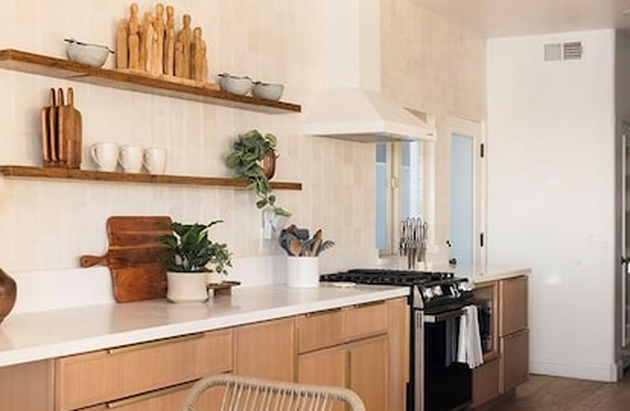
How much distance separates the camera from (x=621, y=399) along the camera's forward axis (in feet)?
21.5

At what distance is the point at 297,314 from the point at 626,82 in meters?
4.72

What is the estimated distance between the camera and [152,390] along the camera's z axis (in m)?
3.13

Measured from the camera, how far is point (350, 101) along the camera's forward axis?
17.3ft

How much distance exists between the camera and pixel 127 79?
12.3 ft

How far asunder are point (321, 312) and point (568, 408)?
2752mm

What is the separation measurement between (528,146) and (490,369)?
7.61 ft

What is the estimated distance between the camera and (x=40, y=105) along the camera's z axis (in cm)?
357

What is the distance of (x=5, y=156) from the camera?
3.41 metres

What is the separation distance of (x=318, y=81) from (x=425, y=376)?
1.74 m

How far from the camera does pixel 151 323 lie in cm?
324

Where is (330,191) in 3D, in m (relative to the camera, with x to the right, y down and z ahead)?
(0.09, -0.08, 5.54)

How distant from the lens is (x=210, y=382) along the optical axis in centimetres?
217

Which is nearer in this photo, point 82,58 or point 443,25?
point 82,58

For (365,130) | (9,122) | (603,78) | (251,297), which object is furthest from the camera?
(603,78)

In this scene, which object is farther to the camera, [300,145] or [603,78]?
[603,78]

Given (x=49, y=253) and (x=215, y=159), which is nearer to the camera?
(x=49, y=253)

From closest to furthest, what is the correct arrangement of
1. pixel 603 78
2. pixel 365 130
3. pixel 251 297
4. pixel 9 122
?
pixel 9 122
pixel 251 297
pixel 365 130
pixel 603 78

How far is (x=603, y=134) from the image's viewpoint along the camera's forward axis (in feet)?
24.3

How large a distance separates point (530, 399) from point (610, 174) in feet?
6.30

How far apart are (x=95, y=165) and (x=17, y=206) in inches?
16.5

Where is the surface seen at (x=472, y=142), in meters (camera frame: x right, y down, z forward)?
(1.25, -0.50, 7.65)

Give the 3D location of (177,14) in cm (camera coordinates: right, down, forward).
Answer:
(-62, -86, 429)
